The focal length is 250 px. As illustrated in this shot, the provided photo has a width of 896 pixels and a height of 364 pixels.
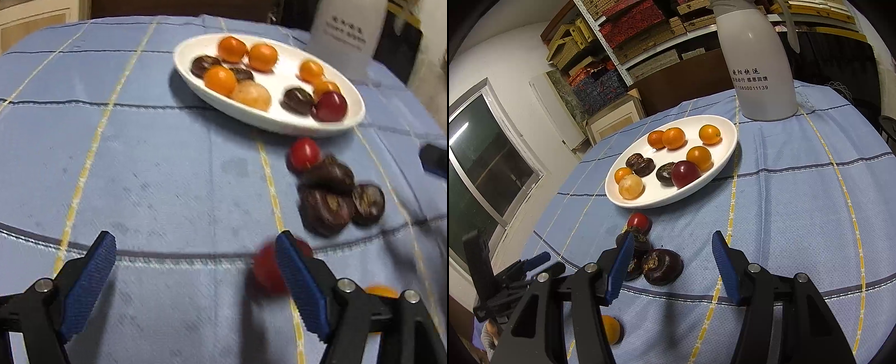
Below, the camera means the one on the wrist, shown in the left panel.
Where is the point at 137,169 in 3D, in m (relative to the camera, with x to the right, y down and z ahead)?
(-0.071, -0.010, 0.198)

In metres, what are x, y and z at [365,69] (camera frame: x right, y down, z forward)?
(0.297, -0.221, 0.417)

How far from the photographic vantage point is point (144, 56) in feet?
1.111

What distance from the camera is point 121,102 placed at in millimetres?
253

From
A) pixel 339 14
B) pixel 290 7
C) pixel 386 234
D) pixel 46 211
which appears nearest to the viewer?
pixel 46 211

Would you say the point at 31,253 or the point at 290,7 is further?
the point at 290,7

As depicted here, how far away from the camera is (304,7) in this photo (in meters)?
0.929

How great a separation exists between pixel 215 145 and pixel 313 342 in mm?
184

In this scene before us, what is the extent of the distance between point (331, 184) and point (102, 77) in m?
0.299

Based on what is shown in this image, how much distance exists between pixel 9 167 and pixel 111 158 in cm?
10.5

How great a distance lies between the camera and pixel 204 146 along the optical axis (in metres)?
0.228

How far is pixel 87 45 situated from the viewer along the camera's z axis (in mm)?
351

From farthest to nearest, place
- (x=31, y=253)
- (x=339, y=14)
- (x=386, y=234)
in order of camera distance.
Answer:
(x=339, y=14)
(x=386, y=234)
(x=31, y=253)

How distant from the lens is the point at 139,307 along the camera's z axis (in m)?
0.131

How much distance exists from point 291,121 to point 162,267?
0.159 meters

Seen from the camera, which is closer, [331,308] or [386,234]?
[331,308]

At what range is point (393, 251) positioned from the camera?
0.617 feet

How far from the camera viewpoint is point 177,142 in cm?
22.6

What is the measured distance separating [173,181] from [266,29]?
1.728 feet

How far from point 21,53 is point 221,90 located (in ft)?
1.349

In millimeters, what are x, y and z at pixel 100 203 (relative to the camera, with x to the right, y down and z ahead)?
(-91, 17, 171)

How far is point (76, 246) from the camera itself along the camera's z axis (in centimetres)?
14.6

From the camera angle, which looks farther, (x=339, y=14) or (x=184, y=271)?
(x=339, y=14)
